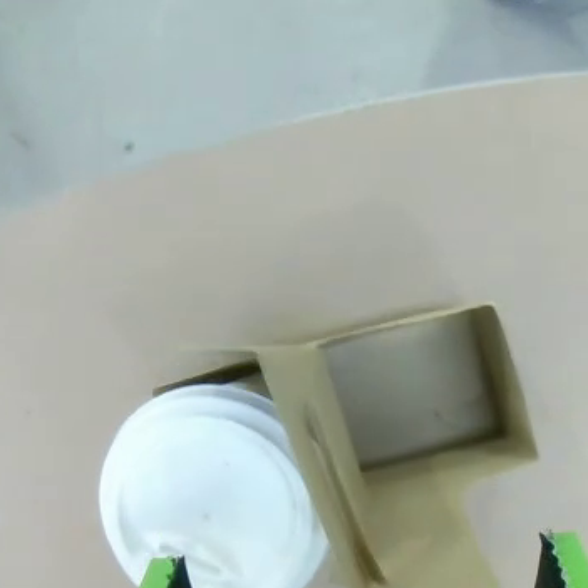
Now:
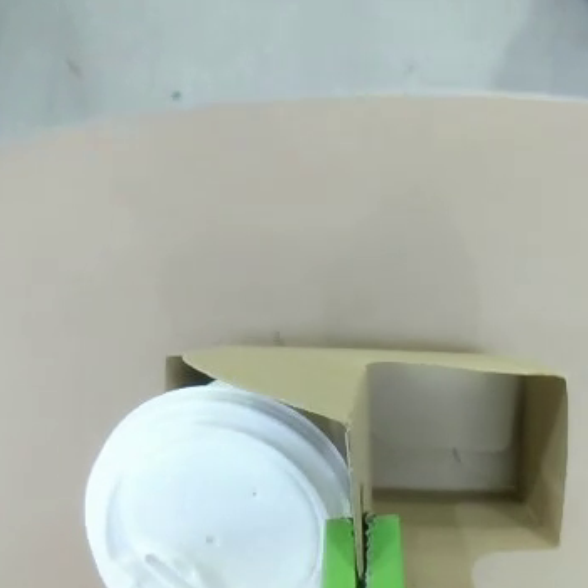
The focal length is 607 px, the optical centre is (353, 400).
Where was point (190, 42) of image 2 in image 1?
[130, 91]
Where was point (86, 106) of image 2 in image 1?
[40, 176]
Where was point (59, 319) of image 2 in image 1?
[53, 411]
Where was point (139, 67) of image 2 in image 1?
[86, 127]
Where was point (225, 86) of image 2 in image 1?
[174, 128]
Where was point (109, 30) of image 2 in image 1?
[48, 96]
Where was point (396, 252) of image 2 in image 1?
[388, 273]
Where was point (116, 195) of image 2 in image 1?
[85, 271]
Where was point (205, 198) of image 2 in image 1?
[177, 257]
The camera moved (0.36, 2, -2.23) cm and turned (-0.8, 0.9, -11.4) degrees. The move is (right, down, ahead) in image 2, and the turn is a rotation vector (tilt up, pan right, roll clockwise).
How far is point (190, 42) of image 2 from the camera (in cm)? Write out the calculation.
In image 1: (130, 91)
Lens distortion: too large to triangulate
Estimated depth: about 122.0 cm
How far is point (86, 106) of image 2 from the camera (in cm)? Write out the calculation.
In image 1: (40, 176)
Lens distortion: too large to triangulate
Estimated depth: about 124.8 cm
